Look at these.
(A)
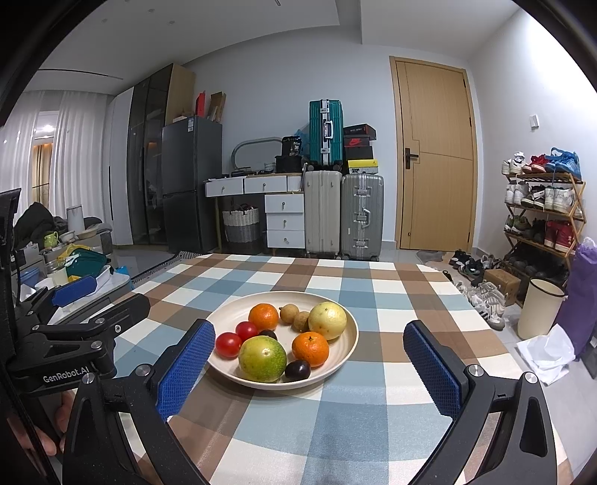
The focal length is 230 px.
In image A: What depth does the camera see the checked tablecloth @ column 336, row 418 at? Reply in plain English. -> The checked tablecloth @ column 336, row 418 lies at roughly 0.2 m from the camera.
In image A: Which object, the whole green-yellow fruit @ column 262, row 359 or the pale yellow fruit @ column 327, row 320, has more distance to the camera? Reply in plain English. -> Seen from the camera, of the whole green-yellow fruit @ column 262, row 359 and the pale yellow fruit @ column 327, row 320 the further one is the pale yellow fruit.
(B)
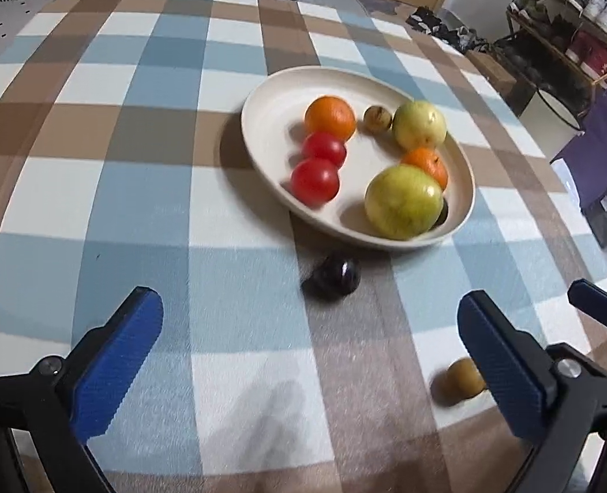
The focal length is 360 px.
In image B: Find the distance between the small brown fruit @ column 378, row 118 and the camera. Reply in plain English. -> The small brown fruit @ column 378, row 118 sits 0.4 m from the camera.
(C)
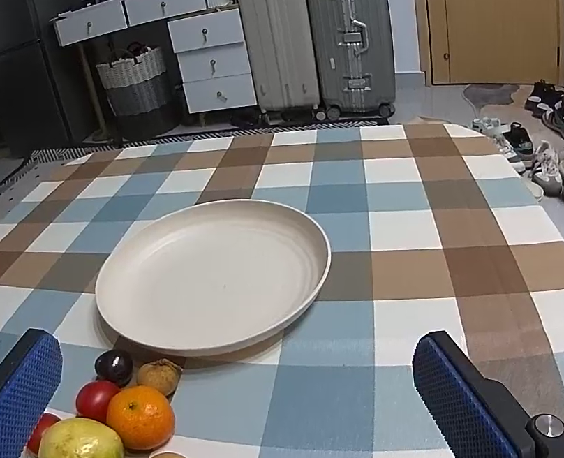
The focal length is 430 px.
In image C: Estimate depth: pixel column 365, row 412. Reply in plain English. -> The distance between the camera and pixel column 365, row 412 comes out to 0.3 m.
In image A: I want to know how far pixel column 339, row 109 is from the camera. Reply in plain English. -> Seen from the camera, pixel column 339, row 109 lies at a depth of 1.9 m.
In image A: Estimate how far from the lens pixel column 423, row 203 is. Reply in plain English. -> Pixel column 423, row 203 sits 2.7 m from the camera.
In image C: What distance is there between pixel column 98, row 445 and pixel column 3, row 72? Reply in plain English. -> The straight-line distance between pixel column 98, row 445 and pixel column 3, row 72 is 3.1 m.
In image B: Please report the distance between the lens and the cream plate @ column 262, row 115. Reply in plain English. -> As far as I can tell, the cream plate @ column 262, row 115 is 0.3 m from the camera.
